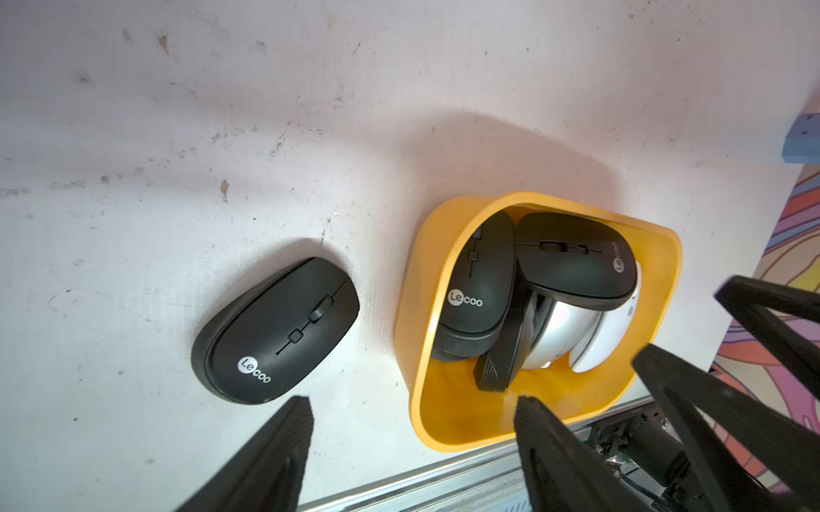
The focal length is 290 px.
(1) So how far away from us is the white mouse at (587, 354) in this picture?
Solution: 0.25 m
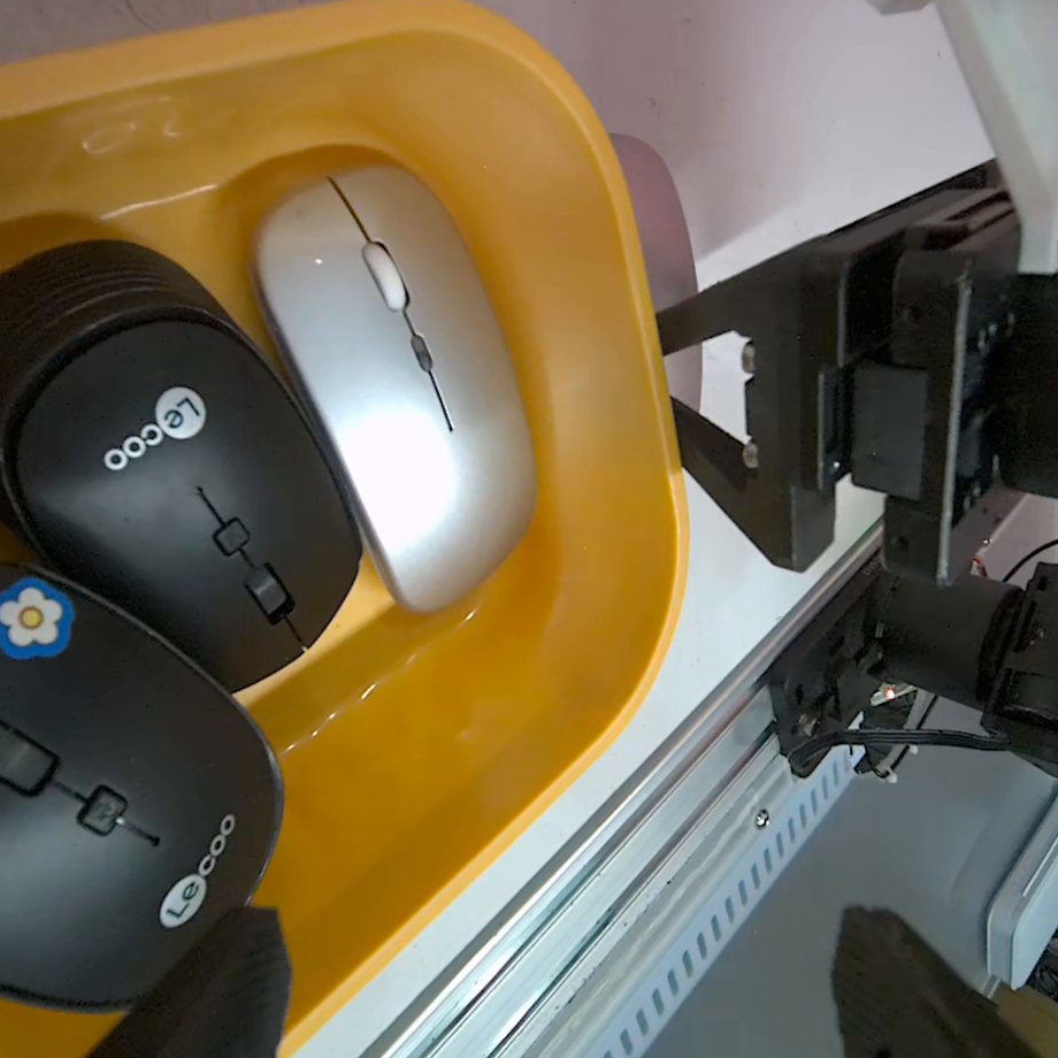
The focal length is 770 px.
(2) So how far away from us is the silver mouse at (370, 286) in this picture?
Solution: 0.18 m
